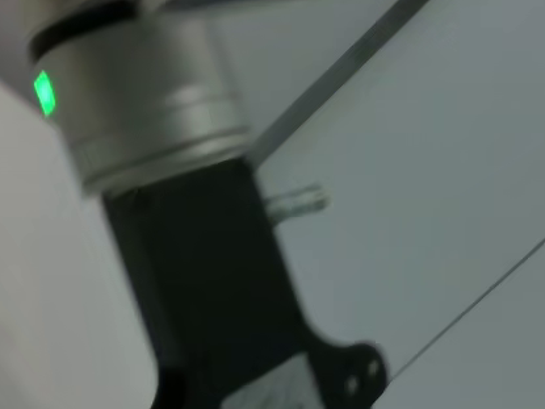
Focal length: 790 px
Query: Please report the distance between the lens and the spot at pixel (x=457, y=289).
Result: About 670 mm from the camera.
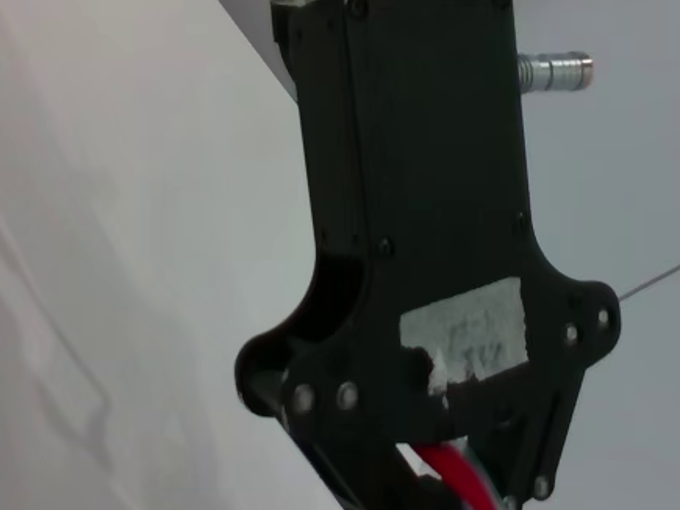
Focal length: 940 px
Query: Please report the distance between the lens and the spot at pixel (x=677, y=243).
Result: About 624 mm from the camera.
